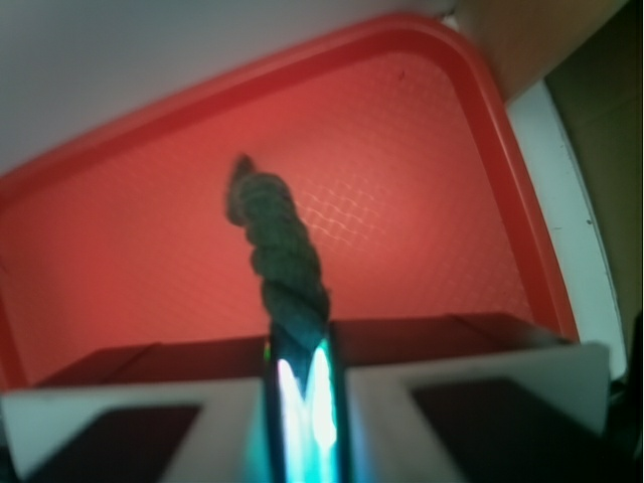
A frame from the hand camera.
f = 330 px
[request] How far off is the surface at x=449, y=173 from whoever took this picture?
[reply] Approximately 229 millimeters.
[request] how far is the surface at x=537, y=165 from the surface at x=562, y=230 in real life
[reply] Approximately 51 millimeters.
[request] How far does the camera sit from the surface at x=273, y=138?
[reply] Approximately 239 millimeters.
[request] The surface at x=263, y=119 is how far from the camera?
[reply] Approximately 239 millimeters.
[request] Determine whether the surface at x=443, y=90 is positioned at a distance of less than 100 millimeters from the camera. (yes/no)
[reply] No.
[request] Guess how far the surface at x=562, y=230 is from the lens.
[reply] Approximately 229 millimeters.
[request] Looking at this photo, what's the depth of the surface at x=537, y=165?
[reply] Approximately 229 millimeters.
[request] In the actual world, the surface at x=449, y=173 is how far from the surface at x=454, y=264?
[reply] Approximately 63 millimeters.
